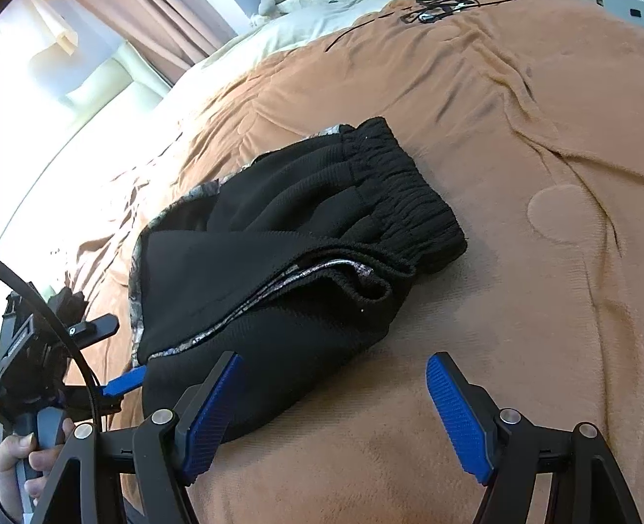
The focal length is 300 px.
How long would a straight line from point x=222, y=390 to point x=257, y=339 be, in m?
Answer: 0.069 m
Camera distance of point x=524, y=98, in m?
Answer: 0.233 m
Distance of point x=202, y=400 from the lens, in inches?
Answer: 3.1 in
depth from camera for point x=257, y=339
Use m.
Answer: 0.154 m
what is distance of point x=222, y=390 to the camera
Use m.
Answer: 0.086 m
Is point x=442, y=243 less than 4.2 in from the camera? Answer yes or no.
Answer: No
